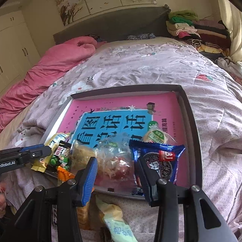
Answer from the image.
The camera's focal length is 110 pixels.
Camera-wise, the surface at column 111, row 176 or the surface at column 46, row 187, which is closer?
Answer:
The surface at column 111, row 176 is nearer.
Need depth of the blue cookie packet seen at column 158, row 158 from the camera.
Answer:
It's roughly 0.122 m from the lens.
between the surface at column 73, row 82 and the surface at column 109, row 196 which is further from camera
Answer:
Probably the surface at column 73, row 82.
